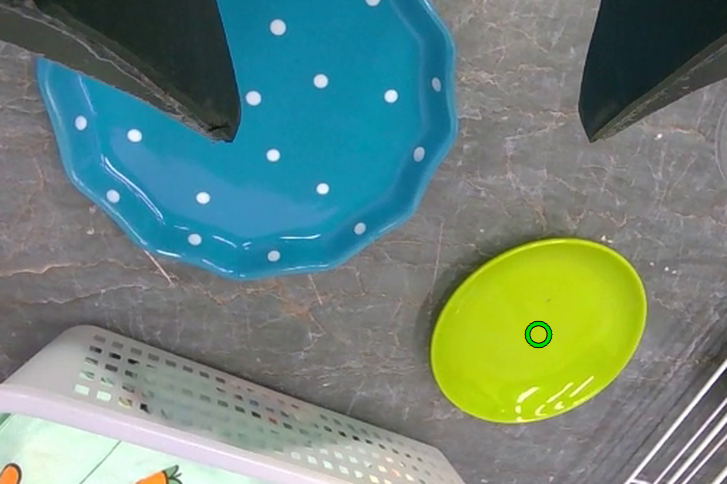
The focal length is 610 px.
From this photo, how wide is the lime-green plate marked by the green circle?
15.1 centimetres.
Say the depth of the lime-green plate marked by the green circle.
41.7 centimetres.
